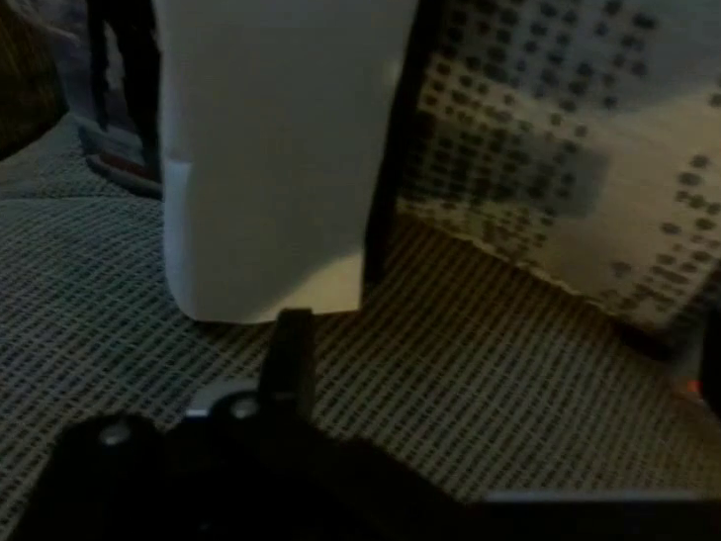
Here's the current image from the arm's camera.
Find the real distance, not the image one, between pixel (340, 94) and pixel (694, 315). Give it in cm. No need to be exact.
16 centimeters

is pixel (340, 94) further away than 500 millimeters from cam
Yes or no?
no

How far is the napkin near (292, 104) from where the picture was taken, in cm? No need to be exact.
23 centimeters

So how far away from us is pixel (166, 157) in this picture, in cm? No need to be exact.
23 centimeters

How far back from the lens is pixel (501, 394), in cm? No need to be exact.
29 centimeters

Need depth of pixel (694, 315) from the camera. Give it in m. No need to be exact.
0.27 meters

